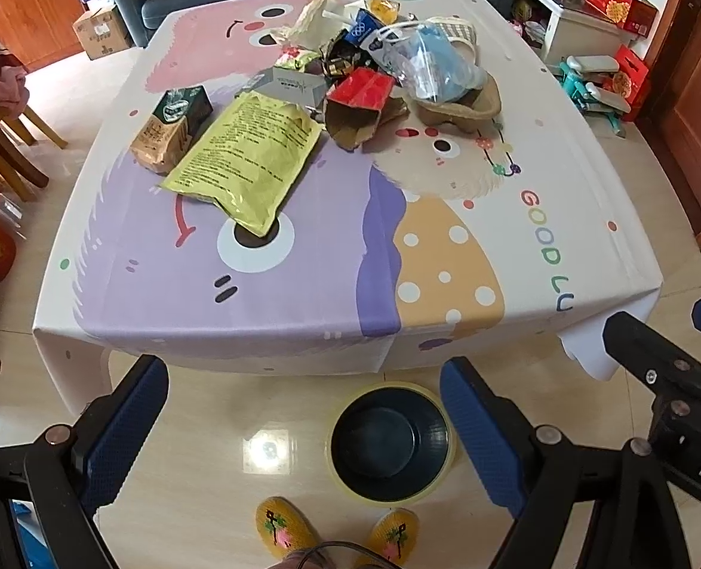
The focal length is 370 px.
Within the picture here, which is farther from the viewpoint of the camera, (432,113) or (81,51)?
(81,51)

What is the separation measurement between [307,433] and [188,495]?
35.6 centimetres

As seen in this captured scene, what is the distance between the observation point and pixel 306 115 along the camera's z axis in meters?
0.332

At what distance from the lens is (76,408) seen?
1.159 ft

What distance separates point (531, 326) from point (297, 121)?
28.6cm

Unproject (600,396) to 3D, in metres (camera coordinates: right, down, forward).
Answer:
(0.743, 0.342, 0.865)

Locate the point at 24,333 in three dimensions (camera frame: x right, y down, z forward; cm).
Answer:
(-111.9, 20.4, 90.0)

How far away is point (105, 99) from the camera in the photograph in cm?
143.5

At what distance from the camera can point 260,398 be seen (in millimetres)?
882

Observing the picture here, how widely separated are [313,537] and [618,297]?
807mm

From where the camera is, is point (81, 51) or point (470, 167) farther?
point (81, 51)

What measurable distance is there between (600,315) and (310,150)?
1.099 feet

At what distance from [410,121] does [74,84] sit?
2374 millimetres

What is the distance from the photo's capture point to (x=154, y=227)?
304 mm

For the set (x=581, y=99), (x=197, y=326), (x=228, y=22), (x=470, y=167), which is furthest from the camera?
(x=581, y=99)

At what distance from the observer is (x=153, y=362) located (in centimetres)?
9.7

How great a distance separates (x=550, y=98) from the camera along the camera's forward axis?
15.94 inches

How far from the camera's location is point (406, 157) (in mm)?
342

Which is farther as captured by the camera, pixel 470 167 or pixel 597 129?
pixel 597 129

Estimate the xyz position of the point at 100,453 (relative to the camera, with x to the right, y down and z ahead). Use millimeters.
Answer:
(-55, 40, 63)

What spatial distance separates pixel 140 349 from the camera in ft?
0.921

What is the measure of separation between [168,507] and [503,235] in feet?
3.154

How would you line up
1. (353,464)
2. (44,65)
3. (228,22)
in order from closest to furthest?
1. (228,22)
2. (353,464)
3. (44,65)
